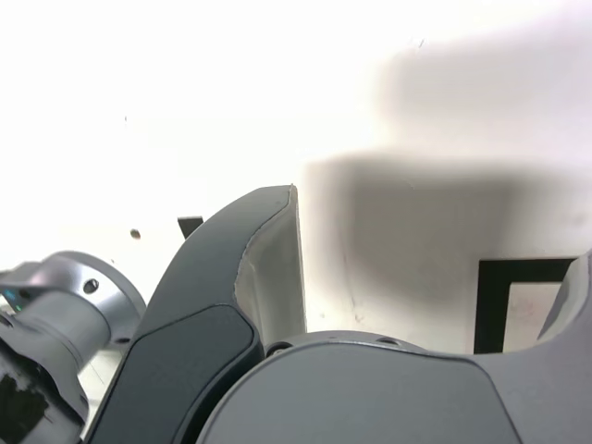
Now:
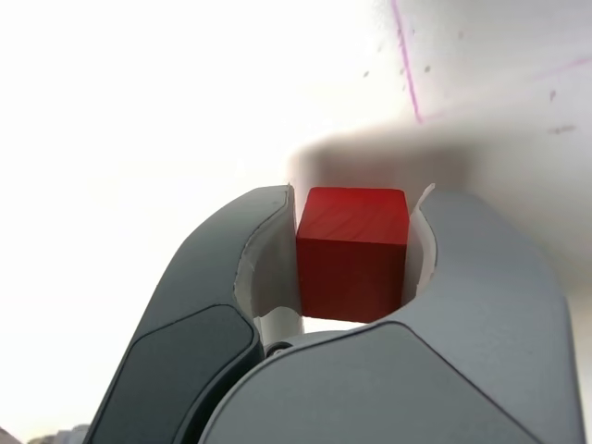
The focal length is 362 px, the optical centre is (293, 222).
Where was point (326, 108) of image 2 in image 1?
out of view
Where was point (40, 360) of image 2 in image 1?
[37, 112]
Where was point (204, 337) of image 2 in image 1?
on the gripper
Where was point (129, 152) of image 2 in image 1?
out of view
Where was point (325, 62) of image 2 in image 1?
out of view
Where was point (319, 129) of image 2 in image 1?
out of view
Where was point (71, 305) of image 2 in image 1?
out of view
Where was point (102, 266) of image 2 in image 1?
out of view
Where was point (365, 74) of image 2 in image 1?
out of view
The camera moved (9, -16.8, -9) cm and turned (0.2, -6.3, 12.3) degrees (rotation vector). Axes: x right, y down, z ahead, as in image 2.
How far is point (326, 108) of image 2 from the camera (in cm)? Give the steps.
Match in image 1: out of view, so can't triangulate
Depth ≈ 15.1 cm
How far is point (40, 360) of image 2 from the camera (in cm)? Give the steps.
Match in image 1: (37, 112)
Lens distortion: small
Corrected for the turn = (37, 112) rotated by (-0.2, 6.3, -12.3) degrees = (77, 170)
Disparity in y = 170 - 360 = -190 px
Pixels from centre = 170 - 222 = -52 px
Depth = (focal length * move down - pixels from centre * move ahead) / disparity = (362 * (-16.8) - (-52) * (-9)) / (-190) = (-6081.6 - 468) / (-190) = -6549.6 / (-190) = 34.5 cm
